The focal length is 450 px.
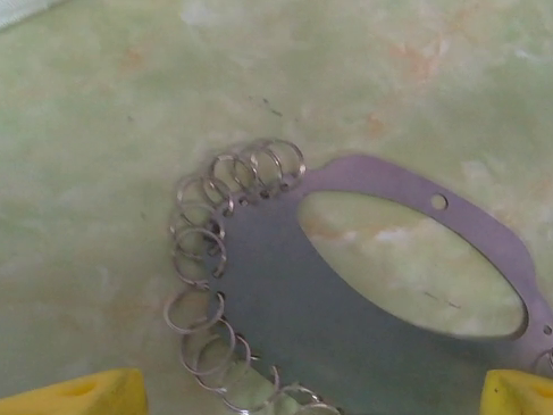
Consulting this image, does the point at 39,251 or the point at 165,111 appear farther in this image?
the point at 165,111

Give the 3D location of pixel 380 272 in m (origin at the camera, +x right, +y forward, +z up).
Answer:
(0.047, 0.195, -0.029)

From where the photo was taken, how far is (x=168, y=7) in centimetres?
23.5

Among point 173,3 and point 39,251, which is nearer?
point 39,251

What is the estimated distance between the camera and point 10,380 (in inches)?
6.59

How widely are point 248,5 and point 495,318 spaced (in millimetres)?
200

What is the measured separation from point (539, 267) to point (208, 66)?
189mm

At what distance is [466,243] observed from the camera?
0.671 feet

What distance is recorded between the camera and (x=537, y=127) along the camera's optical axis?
0.23 metres

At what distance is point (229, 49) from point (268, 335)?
0.14 metres

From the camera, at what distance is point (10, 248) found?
18.5cm

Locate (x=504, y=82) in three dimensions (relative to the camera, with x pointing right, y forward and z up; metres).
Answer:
(0.127, 0.242, 0.070)

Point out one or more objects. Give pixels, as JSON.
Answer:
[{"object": "keyring", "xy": [319, 316]}]

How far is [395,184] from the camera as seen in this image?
0.695 ft

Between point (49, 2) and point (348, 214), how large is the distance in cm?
17.3

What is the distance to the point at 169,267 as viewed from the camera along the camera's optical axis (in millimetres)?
188

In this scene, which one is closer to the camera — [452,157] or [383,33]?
[452,157]

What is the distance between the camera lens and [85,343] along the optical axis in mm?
174
